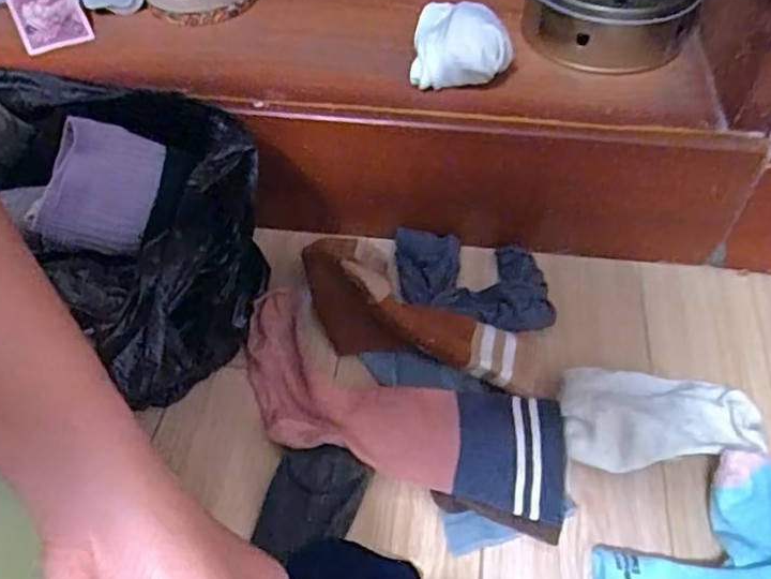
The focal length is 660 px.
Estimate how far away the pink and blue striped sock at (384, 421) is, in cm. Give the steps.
Endpoints: (247, 346), (564, 487)
True span ≈ 25.4 cm
Apparent span = √((564 − 247)² + (487 − 346)²) = 347 px
Distance = focal length × true span / apparent span = 660 × 25.4 / 347 = 48.3 cm
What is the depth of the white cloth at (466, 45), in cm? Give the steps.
Endpoints: (413, 45), (512, 45)
True span ≈ 8.1 cm
Apparent span = 512 − 413 = 99 px
Distance = focal length × true span / apparent span = 660 × 8.1 / 99 = 54.0 cm
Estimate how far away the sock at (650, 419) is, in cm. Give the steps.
Endpoints: (564, 419), (762, 419)
True span ≈ 14.1 cm
Apparent span = 762 − 564 = 198 px
Distance = focal length × true span / apparent span = 660 × 14.1 / 198 = 47.0 cm
